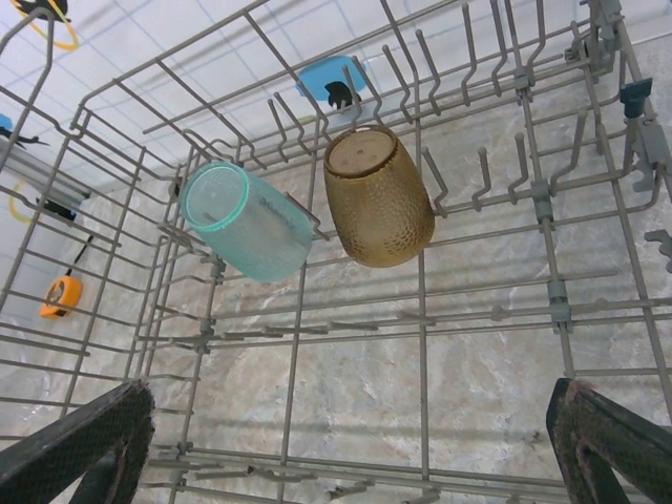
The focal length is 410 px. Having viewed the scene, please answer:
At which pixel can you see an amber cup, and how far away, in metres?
(379,198), 0.256 metres

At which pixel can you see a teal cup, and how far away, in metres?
[246, 222], 0.288 metres

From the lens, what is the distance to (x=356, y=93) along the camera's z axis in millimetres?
483

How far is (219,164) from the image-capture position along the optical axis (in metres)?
0.298

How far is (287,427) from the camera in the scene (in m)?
0.312

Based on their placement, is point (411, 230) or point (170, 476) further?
point (170, 476)

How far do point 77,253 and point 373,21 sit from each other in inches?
22.75

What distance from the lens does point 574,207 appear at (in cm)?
30.8

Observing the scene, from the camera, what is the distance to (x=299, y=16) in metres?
0.404

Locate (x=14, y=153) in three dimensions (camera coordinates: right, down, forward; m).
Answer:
(-0.536, -0.162, 0.668)

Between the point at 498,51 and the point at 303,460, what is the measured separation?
417 mm

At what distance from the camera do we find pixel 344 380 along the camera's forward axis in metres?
0.341

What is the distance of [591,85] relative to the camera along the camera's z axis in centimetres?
29.4

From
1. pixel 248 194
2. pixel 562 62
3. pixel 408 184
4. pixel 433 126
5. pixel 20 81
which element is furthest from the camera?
pixel 20 81

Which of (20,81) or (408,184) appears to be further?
(20,81)

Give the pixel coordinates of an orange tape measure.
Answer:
[61,295]

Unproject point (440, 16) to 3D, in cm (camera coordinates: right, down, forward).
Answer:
(9.4, -22.0, 37.9)

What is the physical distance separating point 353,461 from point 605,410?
273 millimetres

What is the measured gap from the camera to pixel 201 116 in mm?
549

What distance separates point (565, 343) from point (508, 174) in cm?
15.9
